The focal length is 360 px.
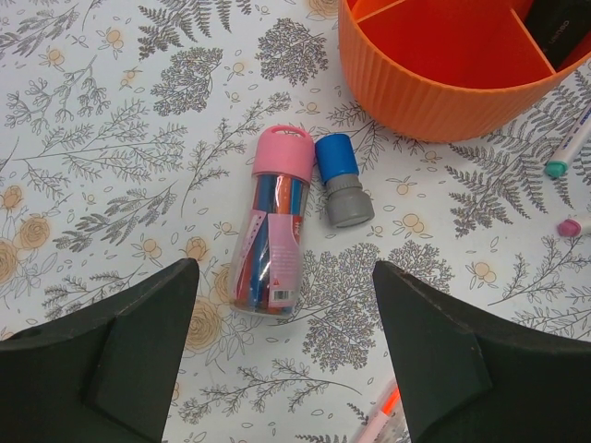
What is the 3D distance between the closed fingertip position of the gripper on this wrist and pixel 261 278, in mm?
81

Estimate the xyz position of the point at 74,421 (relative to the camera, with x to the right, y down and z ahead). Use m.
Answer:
(-0.041, 0.038, 0.069)

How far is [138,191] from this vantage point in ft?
0.97

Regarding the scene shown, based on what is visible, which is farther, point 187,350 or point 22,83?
point 22,83

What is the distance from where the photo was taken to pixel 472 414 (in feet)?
0.23

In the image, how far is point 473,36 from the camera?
7.98 inches

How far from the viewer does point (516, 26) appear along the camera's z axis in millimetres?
184

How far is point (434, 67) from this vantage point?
235 millimetres

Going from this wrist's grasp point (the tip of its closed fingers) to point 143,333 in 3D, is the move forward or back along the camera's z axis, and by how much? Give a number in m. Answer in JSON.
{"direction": "back", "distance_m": 0.053}

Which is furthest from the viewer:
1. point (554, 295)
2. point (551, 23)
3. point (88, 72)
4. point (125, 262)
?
point (88, 72)

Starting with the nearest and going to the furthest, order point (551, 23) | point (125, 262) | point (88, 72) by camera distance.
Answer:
point (551, 23)
point (125, 262)
point (88, 72)

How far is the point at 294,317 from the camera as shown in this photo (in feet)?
0.87

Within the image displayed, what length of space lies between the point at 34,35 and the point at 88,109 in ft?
0.32

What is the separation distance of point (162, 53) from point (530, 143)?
1.003 ft

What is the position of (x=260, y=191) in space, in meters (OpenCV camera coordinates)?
(-0.019, -0.023, 0.246)

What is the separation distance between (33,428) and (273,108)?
0.27m

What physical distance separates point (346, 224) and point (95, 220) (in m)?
0.20

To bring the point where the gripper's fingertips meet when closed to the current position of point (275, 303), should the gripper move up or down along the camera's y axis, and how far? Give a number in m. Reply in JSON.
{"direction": "down", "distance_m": 0.031}

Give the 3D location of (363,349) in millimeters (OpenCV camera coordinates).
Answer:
(54, 89, 258)

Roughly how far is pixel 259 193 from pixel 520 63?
167 millimetres

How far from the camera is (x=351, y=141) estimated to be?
28.2 centimetres

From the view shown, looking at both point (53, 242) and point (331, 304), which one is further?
point (53, 242)

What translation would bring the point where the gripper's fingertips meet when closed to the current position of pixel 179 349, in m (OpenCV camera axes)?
(-0.037, 0.027, -0.021)

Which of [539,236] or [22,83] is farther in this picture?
[22,83]

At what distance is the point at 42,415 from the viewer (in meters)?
0.06

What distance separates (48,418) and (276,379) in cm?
21.6

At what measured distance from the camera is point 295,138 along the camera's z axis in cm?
24.8
